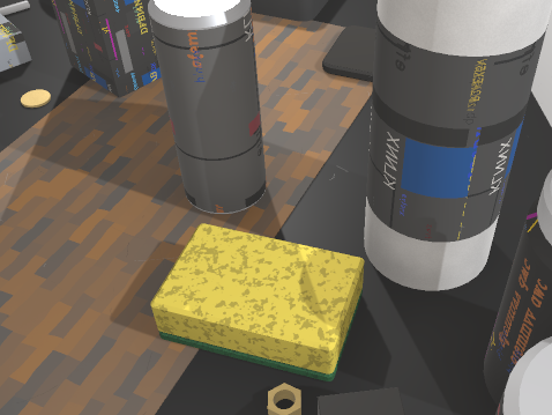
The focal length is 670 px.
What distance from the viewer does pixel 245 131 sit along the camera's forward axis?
1.274ft

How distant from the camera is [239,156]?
1.300 feet

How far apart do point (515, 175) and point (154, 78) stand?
28.8 centimetres

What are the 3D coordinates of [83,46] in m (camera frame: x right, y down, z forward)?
(-0.145, -0.122, 0.528)

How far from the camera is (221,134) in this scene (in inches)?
15.02

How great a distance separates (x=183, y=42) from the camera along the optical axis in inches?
13.51

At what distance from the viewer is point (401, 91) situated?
299 millimetres

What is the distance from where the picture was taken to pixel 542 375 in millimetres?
206

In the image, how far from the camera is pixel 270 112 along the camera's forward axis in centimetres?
50.7

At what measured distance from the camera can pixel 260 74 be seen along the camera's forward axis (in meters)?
0.546

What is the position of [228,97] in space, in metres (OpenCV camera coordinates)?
(-0.025, -0.059, 0.367)

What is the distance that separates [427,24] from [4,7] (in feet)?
1.593

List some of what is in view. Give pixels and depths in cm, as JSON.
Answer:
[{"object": "nut", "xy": [281, 394], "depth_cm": 32.6}, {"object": "sponge", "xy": [261, 301], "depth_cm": 33.7}, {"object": "coin", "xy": [35, 98], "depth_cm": 53.1}]
